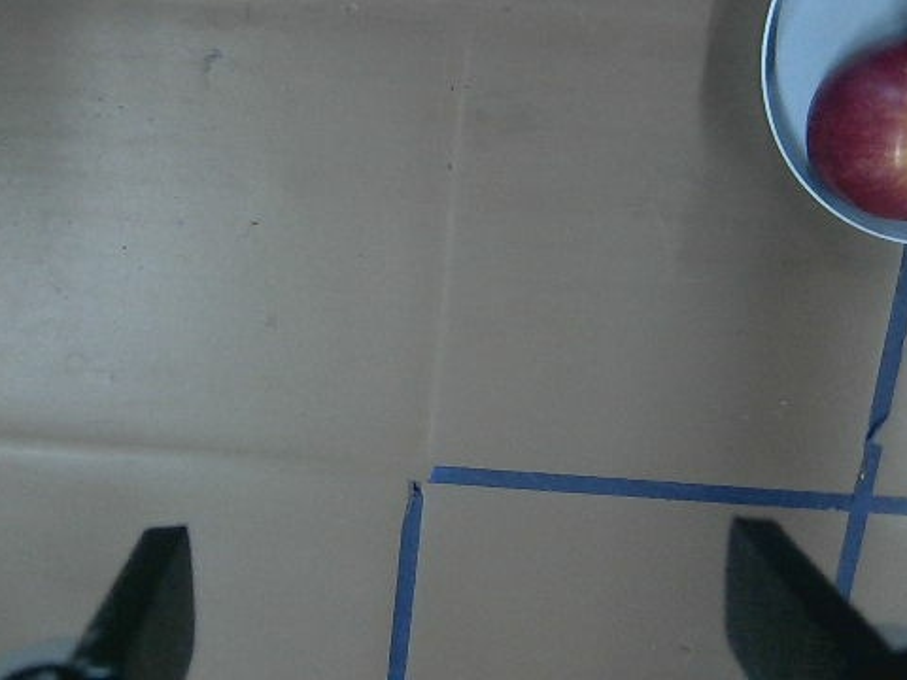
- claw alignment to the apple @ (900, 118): Right: 0.193 meters, up: 0.082 meters.
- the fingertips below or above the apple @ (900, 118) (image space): Below.
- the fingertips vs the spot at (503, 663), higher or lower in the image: Higher.
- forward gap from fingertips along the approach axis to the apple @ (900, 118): 0.206 meters.
